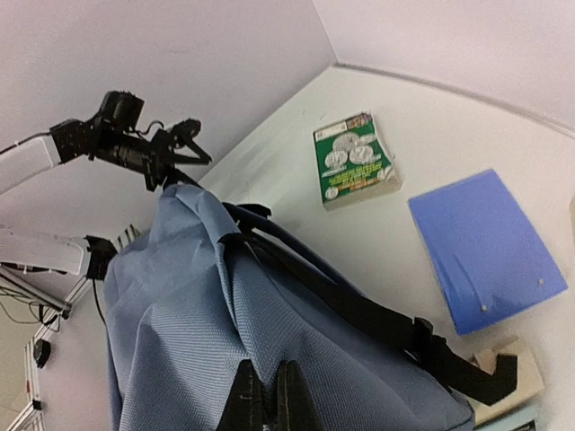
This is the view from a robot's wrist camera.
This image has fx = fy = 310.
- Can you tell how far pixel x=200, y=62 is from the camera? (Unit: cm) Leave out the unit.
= 63.3
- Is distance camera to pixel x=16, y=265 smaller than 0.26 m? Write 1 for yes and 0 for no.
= 0
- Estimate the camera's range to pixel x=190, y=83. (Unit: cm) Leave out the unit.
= 64.4
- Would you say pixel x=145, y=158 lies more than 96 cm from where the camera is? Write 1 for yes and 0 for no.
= 0
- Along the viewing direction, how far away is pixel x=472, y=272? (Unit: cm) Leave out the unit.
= 34.2
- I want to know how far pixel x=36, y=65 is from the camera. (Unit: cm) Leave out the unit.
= 42.5
